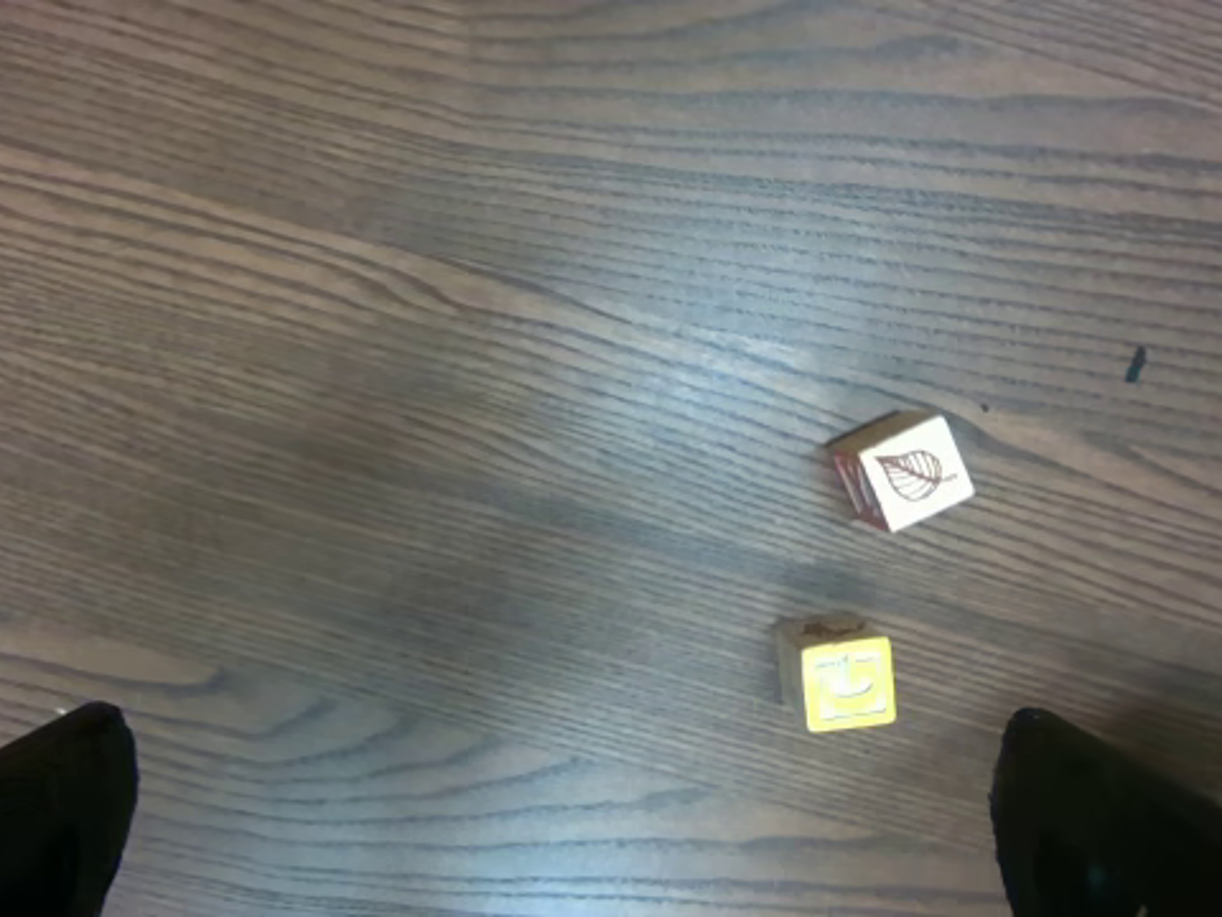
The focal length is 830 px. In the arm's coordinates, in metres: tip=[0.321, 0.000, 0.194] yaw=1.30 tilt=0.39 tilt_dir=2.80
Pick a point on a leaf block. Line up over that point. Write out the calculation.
Leaf block: pixel (907, 472)
Spot straight below the gripper: (534, 518)
Gap right in the image ≈ 0.121 m
Gap up in the image ≈ 0.020 m
Image right, in the arm's axes = (cos(yaw), sin(yaw)) = (cos(1.30), sin(1.30)) = (0.267, 0.964)
Image up, in the arm's axes = (-sin(yaw), cos(yaw)) = (-0.964, 0.267)
Move = gap right * image right + gap up * image up = 0.121 * (0.267, 0.964) + 0.020 * (-0.964, 0.267) = (0.013, 0.122) m
Target = tip + move = (0.321, 0.000) + (0.013, 0.122) = (0.334, 0.122) m
Distance to move = sqrt(0.013^2 + 0.122^2) = 0.123 m
Lined up already (within 0.02 m)? 0.123 >= 0.02, so no
